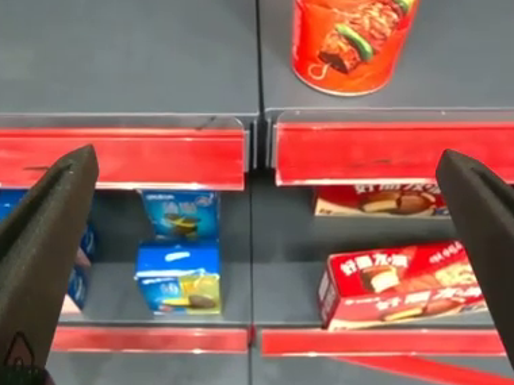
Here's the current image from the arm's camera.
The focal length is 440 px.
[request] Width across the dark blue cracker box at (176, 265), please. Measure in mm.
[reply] 89 mm
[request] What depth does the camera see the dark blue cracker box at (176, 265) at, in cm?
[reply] 47.3 cm
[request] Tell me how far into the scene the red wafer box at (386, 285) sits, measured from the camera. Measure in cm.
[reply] 47.3 cm
